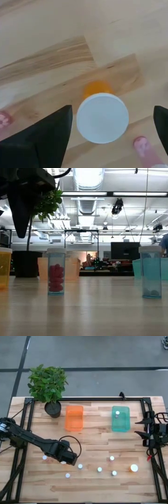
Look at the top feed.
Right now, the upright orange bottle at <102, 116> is 0.017 meters from the gripper tips.
